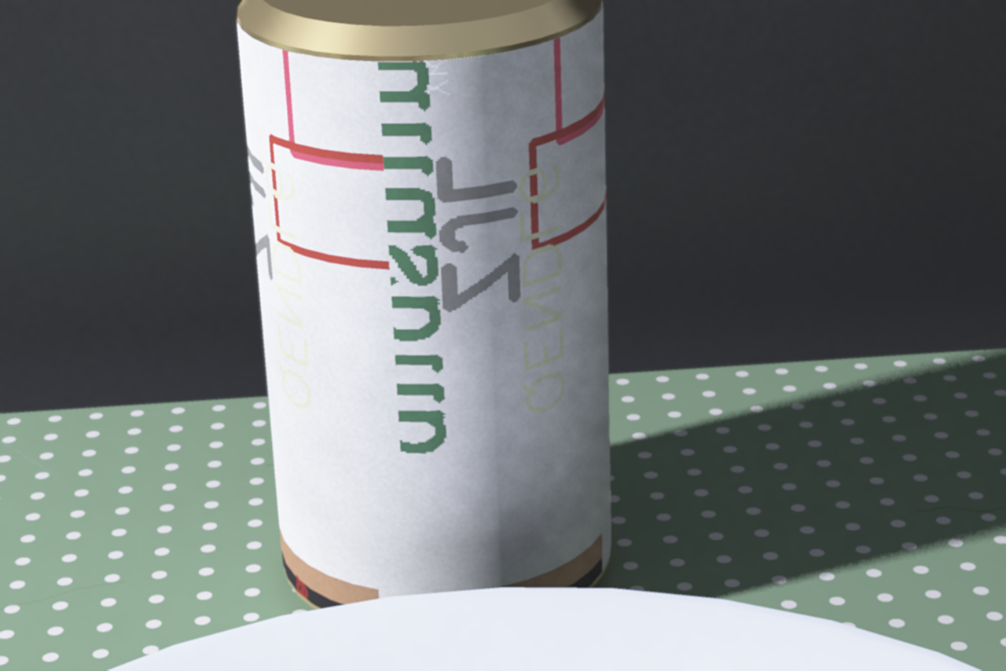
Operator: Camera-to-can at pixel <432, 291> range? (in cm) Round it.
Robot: Approximately 40 cm
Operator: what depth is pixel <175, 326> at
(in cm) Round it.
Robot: Approximately 57 cm
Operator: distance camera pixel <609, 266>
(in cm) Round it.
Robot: Approximately 57 cm
